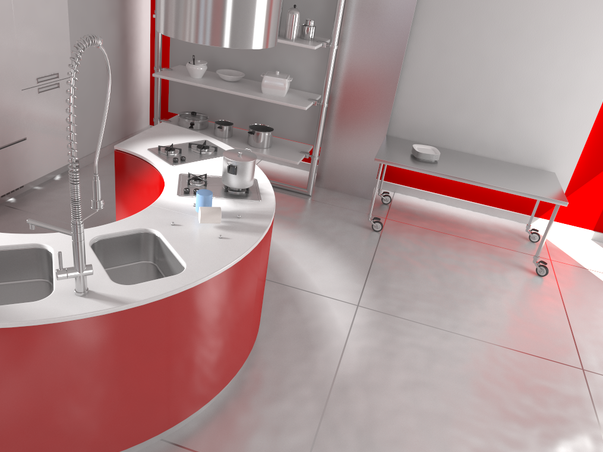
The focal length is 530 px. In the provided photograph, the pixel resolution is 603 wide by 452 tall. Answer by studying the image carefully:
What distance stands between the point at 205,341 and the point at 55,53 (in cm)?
315

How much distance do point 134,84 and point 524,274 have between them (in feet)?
13.9

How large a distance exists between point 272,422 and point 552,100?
11.9ft

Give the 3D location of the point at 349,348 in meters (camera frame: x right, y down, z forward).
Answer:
(0.30, 0.76, 3.26)

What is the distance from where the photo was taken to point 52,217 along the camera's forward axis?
163 inches

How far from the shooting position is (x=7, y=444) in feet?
6.69

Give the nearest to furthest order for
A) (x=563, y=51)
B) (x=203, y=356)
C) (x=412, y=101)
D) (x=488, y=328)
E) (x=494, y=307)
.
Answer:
(x=203, y=356), (x=488, y=328), (x=494, y=307), (x=563, y=51), (x=412, y=101)

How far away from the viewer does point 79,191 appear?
178 centimetres

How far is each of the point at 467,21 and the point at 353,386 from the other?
127 inches

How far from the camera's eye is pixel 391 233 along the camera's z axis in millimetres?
4716

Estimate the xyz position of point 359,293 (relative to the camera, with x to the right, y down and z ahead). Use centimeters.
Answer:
(42, 49, 381)

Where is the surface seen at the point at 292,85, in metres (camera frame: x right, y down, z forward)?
(-0.09, -1.36, 5.09)

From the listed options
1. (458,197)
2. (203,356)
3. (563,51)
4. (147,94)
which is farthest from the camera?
(147,94)

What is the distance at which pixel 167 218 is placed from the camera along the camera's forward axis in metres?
2.58

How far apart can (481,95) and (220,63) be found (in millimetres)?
2491

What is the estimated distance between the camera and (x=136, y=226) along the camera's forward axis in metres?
2.47

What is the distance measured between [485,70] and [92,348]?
396 centimetres

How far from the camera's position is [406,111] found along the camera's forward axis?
4.91m

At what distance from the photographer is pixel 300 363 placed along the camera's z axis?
308 centimetres

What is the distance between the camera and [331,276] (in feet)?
13.0

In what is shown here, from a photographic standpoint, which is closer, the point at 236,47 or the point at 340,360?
the point at 236,47

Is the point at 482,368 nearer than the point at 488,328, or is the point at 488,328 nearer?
the point at 482,368

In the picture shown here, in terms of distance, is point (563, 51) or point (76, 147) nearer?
point (563, 51)
